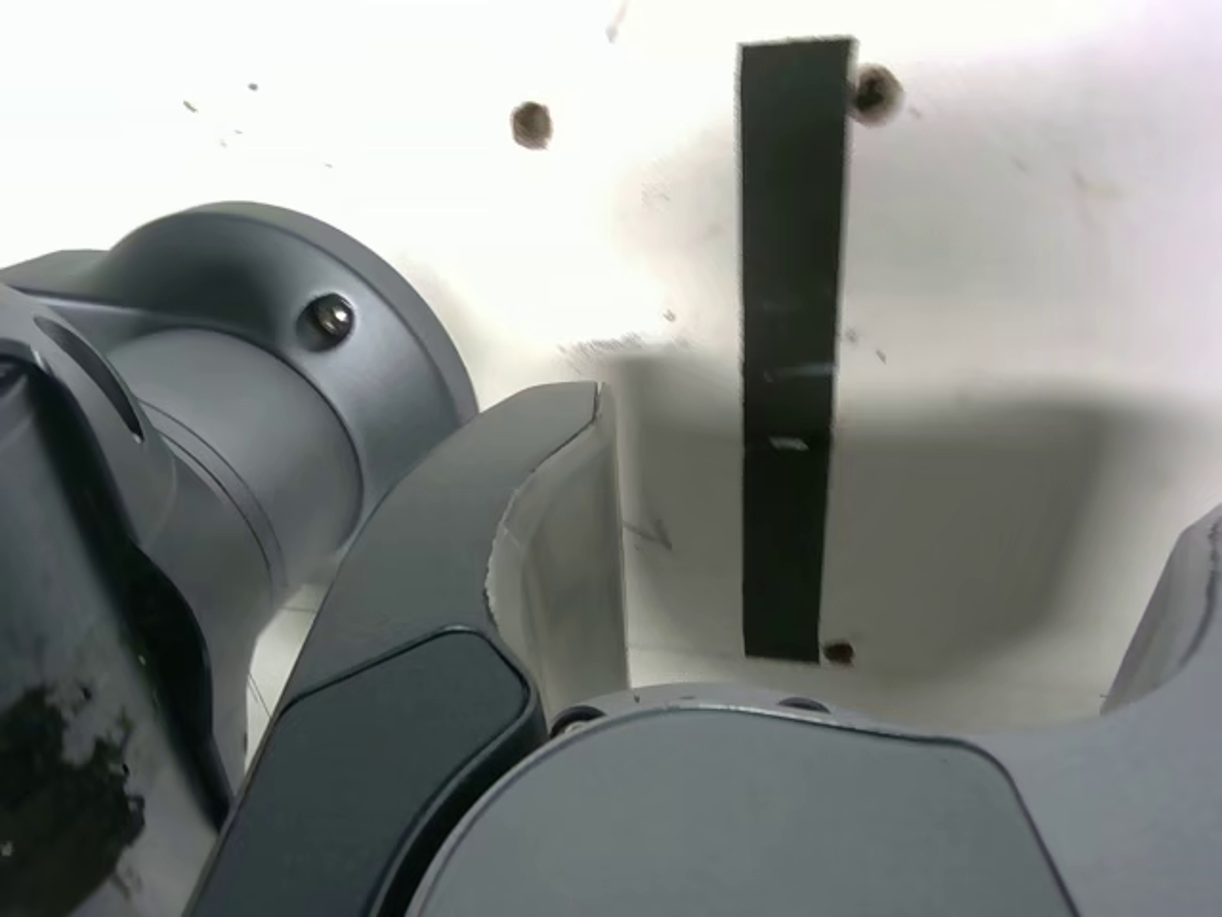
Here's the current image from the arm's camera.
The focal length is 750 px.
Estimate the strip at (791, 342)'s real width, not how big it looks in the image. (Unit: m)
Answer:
That'd be about 0.019 m.
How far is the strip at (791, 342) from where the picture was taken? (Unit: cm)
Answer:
Roughly 15.8 cm.
